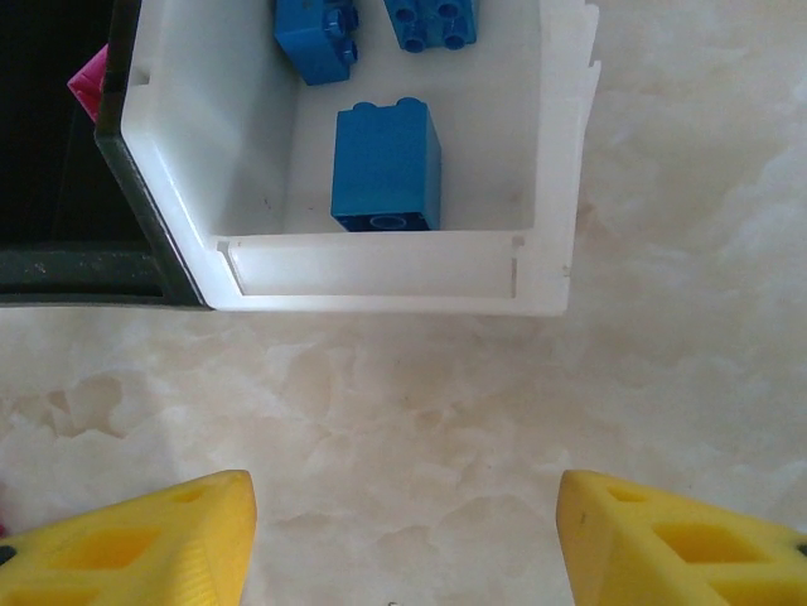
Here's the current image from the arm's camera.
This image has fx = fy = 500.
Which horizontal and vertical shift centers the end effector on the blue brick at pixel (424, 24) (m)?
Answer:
right 0.008 m, then up 0.088 m
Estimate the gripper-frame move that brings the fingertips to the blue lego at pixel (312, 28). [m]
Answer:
left 0.034 m, then up 0.086 m, then forward 0.141 m
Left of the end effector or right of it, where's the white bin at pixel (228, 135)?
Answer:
left
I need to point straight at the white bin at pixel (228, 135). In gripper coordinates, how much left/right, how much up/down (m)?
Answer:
left 0.059 m, then up 0.052 m
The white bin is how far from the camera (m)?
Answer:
0.167 m
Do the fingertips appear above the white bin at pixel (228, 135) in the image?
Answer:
no
